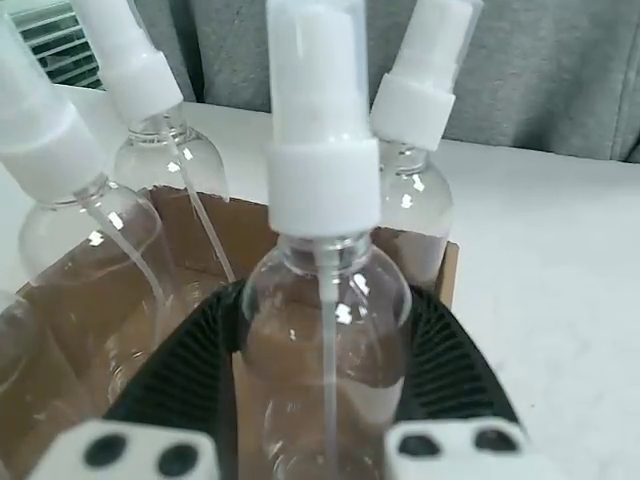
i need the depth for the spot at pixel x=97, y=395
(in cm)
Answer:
19.0
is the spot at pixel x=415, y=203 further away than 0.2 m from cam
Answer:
no
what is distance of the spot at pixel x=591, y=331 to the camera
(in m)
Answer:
0.229
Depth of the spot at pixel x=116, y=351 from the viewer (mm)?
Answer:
207
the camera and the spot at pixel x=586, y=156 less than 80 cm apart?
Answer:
yes
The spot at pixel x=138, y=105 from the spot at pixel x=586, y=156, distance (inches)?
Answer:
13.6
